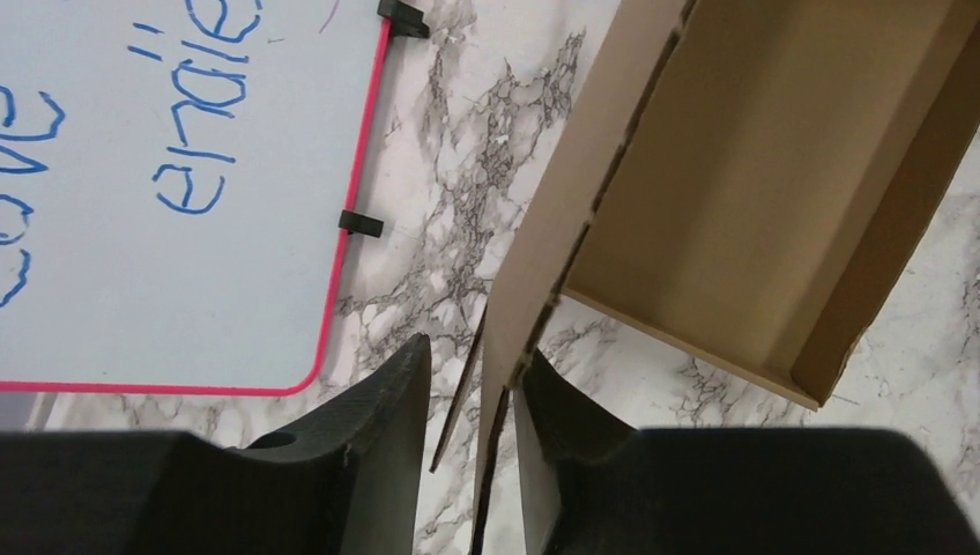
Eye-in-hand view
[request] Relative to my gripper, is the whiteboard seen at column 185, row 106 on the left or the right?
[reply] left
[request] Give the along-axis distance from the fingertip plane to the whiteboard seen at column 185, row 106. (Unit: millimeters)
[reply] approx. 193 millimeters
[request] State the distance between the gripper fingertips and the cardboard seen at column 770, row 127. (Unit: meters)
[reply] approx. 0.268 meters
